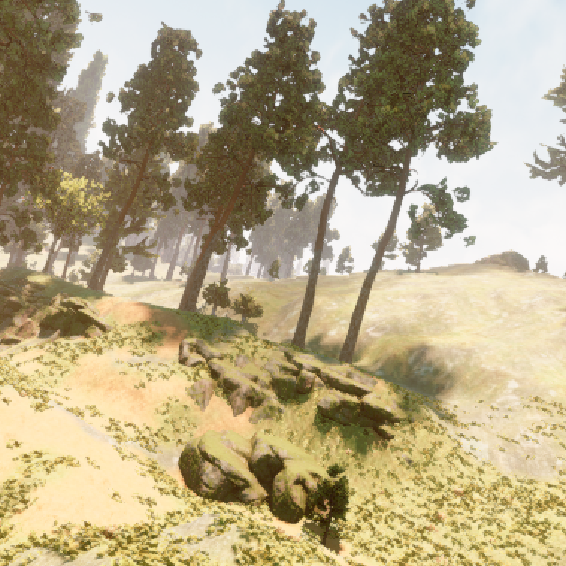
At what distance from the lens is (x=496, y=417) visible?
1360 inches

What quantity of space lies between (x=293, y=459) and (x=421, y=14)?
121 ft

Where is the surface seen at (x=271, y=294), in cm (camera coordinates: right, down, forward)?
(-187, 120, 6333)

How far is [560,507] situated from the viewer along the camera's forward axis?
2682 centimetres

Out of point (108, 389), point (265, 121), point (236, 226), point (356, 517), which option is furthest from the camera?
point (236, 226)

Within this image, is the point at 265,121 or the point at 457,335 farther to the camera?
the point at 457,335

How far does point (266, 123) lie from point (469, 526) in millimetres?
31983

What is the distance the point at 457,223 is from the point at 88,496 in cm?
3338

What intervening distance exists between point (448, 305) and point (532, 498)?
95.1ft

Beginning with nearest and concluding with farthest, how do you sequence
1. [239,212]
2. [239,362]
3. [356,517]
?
[356,517] → [239,362] → [239,212]

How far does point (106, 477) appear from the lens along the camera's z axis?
21.9 meters

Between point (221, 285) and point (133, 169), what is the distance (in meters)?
20.5

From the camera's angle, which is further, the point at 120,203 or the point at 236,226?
the point at 120,203

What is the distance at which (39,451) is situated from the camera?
69.8 feet

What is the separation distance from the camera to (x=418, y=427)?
31.1 m

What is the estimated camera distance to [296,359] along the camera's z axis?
3284 centimetres

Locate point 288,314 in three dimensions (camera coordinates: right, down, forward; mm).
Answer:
(378, 3199, 55556)

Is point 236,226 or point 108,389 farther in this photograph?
point 236,226

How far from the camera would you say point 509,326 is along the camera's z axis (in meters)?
48.5

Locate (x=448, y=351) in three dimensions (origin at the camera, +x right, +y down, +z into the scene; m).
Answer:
(13.58, 5.36, 43.16)

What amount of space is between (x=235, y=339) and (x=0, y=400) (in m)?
16.6

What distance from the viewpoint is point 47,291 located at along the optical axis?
45.1 m

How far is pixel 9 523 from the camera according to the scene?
17.4 meters
